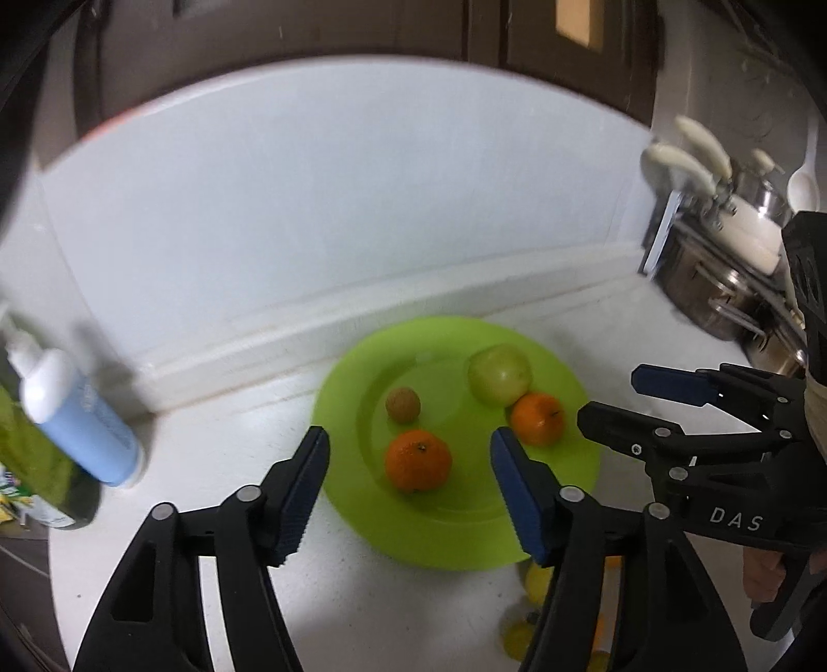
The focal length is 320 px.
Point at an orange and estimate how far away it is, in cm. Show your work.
Position in the image: (417, 458)
Endpoints: (384, 465), (451, 455)
Size in the image = √((451 − 384)² + (465 − 455)²) = 68 px
Real size ≈ 4.1 cm
Depth = focal length × real size / size in the image = 320 × 4.1 / 68 = 19.3 cm
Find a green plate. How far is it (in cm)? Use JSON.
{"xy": [458, 525], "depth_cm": 17.3}
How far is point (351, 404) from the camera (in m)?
0.232
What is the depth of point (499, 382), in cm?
22.0
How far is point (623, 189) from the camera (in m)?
0.311
